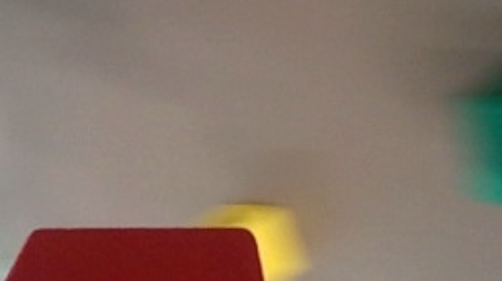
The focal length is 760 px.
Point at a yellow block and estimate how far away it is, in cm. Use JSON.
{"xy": [272, 223], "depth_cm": 51.8}
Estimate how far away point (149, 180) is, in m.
0.64
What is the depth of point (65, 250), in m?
0.16
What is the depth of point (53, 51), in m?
0.68
